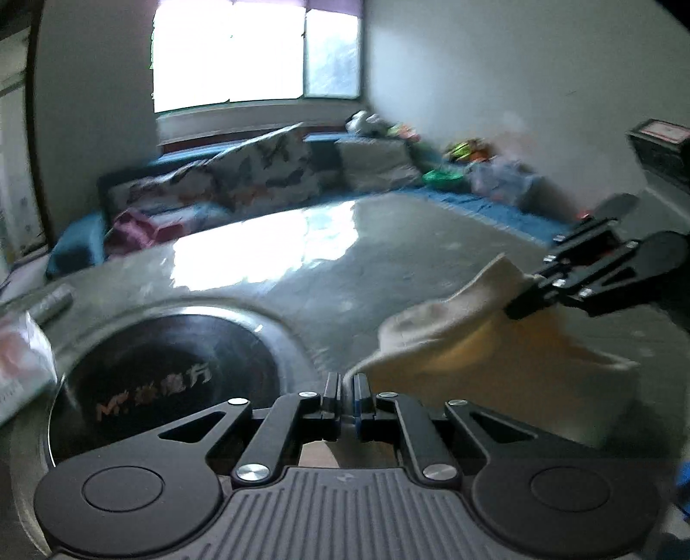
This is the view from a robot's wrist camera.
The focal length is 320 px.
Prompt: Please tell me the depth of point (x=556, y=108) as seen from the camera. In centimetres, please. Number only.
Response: 148.7

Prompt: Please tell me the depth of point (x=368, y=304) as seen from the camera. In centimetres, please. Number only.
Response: 33.4

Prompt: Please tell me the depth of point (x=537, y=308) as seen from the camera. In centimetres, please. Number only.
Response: 20.3

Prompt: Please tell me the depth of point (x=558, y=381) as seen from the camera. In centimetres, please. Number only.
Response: 21.0

